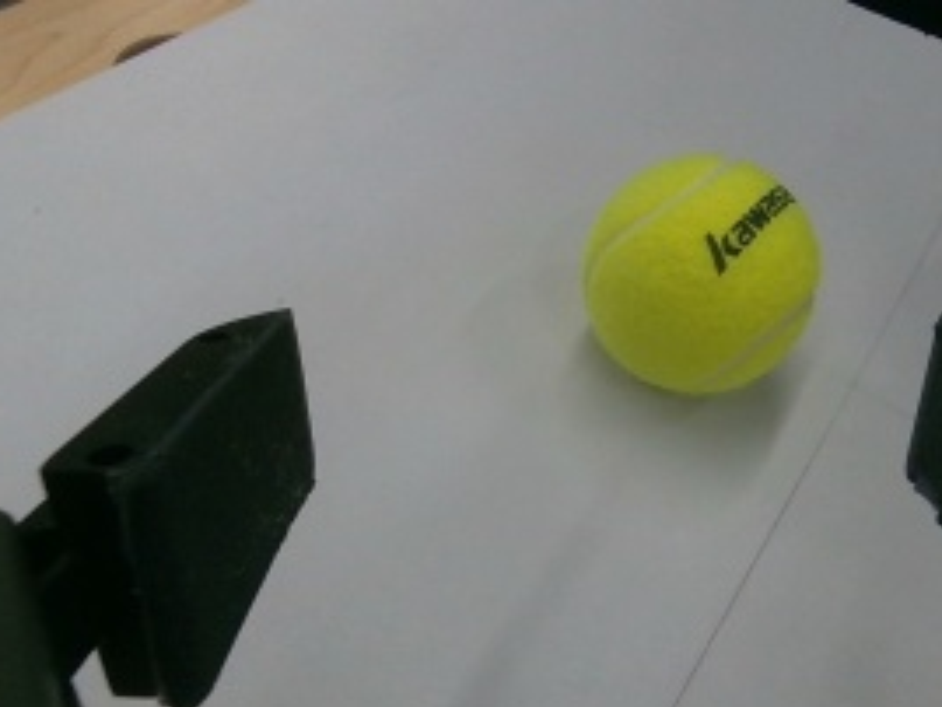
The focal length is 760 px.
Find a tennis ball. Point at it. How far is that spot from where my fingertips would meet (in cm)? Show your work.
Where the fingertips would meet: pixel (597, 387), depth: about 10.8 cm
Tennis ball: pixel (705, 253), depth: about 18.5 cm
Ahead = object depth - fingertip depth = 18.5 - 10.8 = 7.7 cm
Right of the fingertips: about 3.0 cm
Down from the fingertips: about -3.6 cm
Straight-line distance = sqrt(ahead^2 + right^2 + down^2) = sqrt(7.7^2 + 3.0^2 + (-3.6)^2) = 9.0 cm
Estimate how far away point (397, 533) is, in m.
0.197
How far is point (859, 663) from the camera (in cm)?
19.2
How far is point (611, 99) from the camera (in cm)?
32.1
